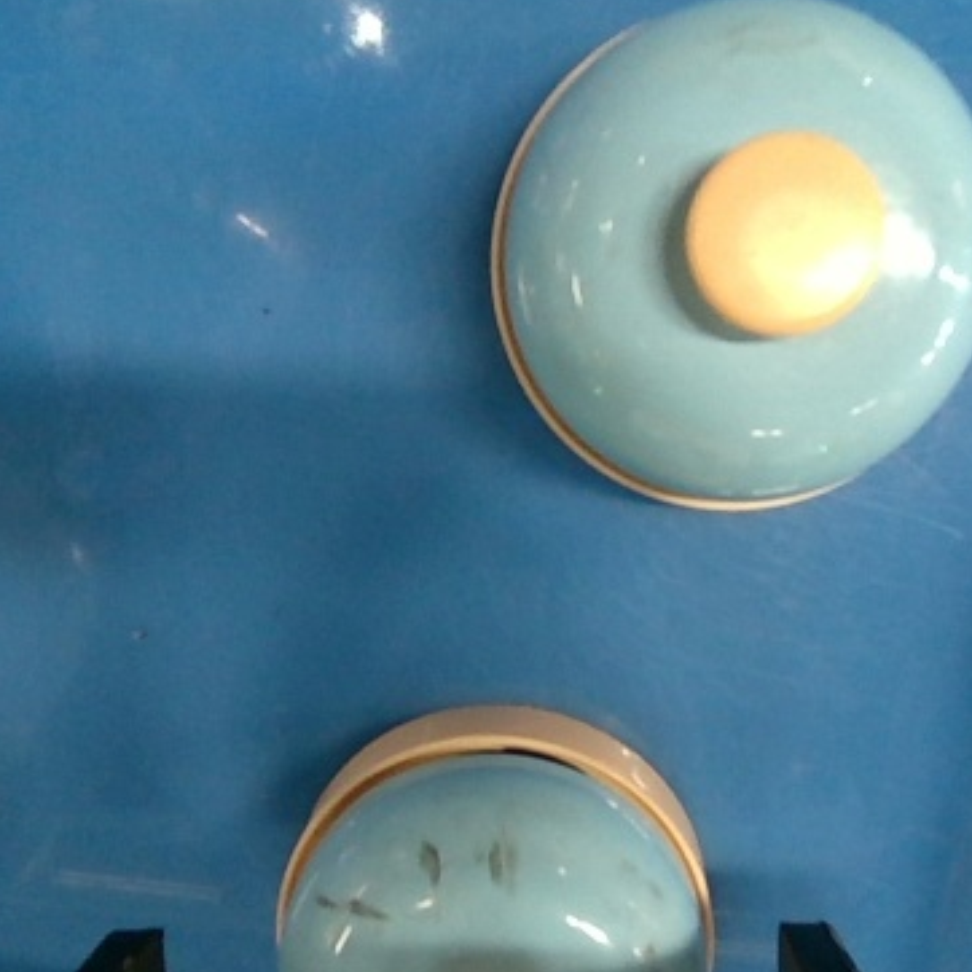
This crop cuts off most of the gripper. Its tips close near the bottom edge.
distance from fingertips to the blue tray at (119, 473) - 9 centimeters
